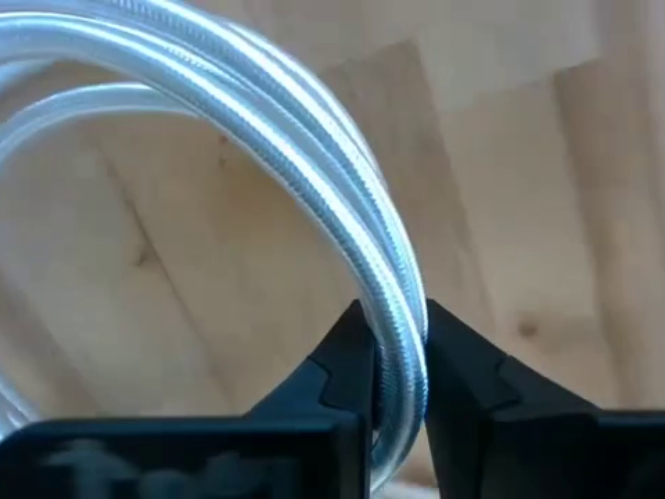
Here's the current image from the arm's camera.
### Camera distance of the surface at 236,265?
138 mm

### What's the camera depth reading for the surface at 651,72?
111 mm

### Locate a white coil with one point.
389,297

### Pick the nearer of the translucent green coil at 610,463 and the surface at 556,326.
I don't see any translucent green coil in this image.

